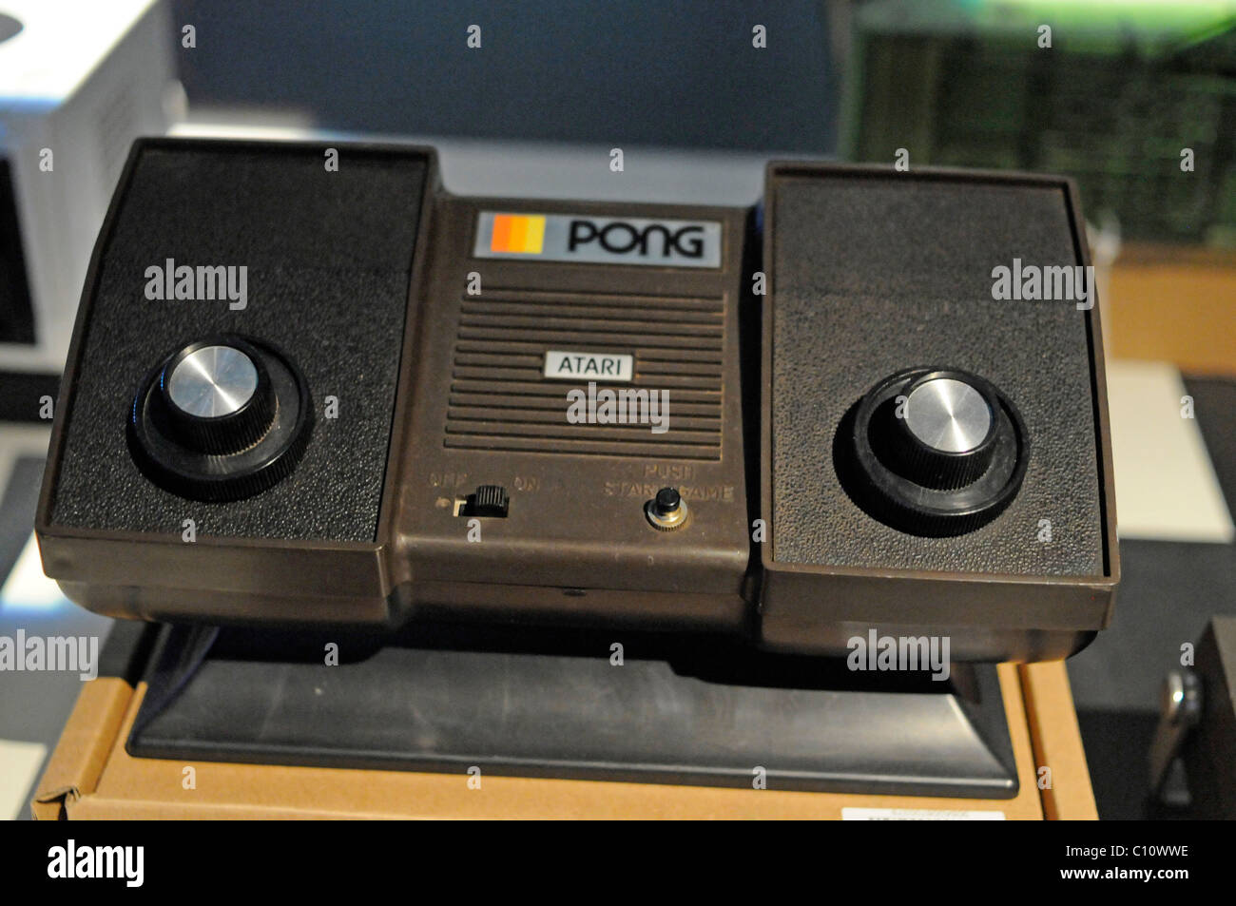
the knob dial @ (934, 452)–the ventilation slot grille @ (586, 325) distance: 135 millimeters
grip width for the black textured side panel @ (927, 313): 110 millimeters
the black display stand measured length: 304 millimeters
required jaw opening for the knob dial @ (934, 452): 61 millimeters
